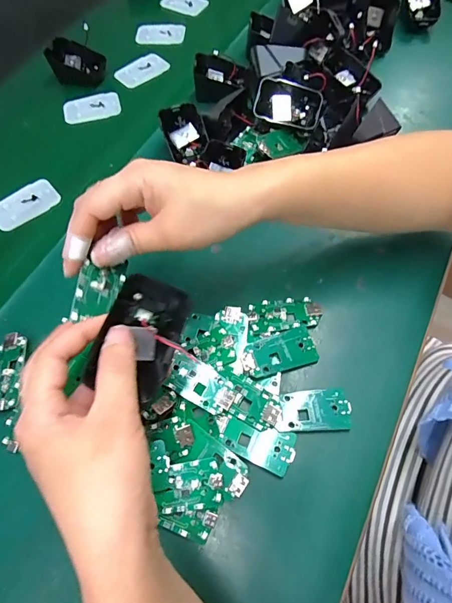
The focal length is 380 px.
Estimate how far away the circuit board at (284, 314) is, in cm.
33.5
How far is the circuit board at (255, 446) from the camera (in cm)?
28.5
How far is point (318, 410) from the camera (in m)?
0.292
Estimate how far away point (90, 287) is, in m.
0.249
